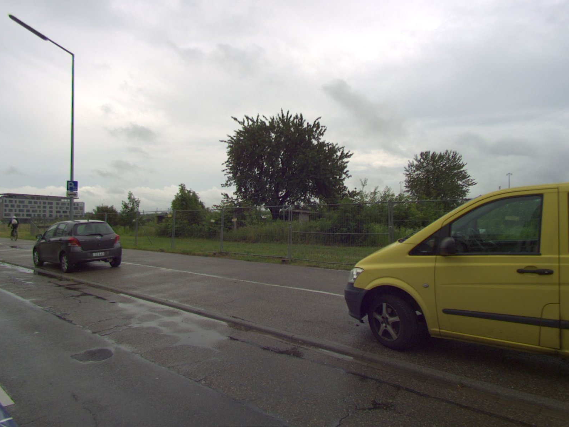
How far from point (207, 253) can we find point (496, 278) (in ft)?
40.3

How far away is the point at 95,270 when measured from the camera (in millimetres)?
10483

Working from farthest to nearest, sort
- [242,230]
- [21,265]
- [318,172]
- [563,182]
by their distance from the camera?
[318,172] > [242,230] > [21,265] > [563,182]

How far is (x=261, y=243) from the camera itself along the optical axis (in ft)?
73.4

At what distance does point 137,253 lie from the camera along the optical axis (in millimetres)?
16056

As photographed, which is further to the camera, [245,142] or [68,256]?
[245,142]

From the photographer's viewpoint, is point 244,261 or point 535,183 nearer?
point 535,183

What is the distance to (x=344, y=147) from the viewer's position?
3298 centimetres

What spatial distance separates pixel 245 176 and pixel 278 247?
13.4m

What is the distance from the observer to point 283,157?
31.9m

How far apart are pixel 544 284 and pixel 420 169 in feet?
212

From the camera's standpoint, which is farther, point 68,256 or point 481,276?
point 68,256

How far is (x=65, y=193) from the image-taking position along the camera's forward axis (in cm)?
1429

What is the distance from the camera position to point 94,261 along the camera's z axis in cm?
1017

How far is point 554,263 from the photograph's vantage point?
11.2 ft

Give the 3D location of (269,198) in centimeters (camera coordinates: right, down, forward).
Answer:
(-143, -129, 3174)

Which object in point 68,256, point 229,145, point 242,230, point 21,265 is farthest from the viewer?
point 229,145

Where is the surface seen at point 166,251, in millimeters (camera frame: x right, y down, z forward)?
(-5370, 1668, 15830)

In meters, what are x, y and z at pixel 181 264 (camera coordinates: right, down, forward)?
(-3.51, 1.67, 11.81)

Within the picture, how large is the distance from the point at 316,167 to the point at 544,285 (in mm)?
28571

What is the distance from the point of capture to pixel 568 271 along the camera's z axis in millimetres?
3341

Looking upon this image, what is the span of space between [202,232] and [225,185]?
24.6 ft

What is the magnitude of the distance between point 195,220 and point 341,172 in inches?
544
